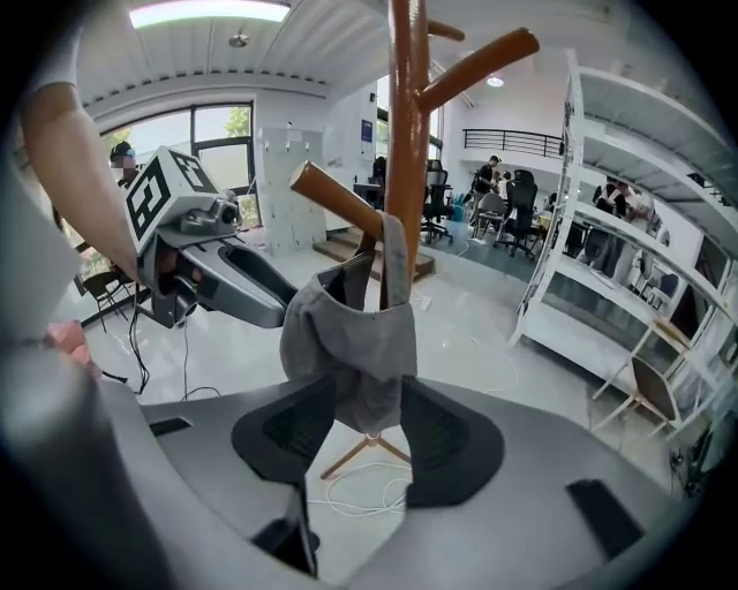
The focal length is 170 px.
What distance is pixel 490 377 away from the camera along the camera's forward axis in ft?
2.80

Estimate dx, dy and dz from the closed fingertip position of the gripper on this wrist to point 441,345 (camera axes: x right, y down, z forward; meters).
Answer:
(0.484, 0.301, 0.973)

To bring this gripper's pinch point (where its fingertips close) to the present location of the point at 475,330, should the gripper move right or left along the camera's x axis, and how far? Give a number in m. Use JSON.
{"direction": "right", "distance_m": 0.820}

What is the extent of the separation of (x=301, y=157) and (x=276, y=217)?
937 millimetres

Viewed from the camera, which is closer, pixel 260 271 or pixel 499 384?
pixel 260 271

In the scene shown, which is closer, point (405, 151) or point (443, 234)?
point (405, 151)

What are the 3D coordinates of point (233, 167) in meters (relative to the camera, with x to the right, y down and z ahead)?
(-2.150, -1.974, 1.987)

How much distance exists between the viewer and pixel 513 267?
162.2 centimetres

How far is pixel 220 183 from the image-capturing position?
6.506ft

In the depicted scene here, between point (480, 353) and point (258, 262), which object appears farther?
point (480, 353)

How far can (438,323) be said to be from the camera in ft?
4.14

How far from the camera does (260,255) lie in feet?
0.56

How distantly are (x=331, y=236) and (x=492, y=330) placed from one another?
2670 millimetres

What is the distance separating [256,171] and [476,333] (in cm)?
338.1

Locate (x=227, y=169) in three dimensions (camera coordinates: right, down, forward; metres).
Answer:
(-2.227, -1.925, 1.949)

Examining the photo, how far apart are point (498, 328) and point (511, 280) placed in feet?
1.95

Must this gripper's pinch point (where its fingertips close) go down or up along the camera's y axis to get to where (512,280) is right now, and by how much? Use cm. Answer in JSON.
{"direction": "up", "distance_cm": 16.3}

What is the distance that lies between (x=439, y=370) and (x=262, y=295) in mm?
1048

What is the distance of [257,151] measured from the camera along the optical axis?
180.0 centimetres

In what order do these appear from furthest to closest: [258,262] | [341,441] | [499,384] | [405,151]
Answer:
[499,384] > [341,441] > [258,262] > [405,151]

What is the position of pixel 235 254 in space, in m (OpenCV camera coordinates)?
(-0.133, -0.038, 0.147)

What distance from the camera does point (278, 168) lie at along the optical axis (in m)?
1.89

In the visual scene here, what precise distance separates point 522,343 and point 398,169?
5.111 ft

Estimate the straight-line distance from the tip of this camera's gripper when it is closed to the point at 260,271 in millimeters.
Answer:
148

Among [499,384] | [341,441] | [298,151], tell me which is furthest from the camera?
[298,151]

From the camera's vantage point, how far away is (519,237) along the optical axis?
77.50 inches

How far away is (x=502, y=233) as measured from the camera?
7.661 feet
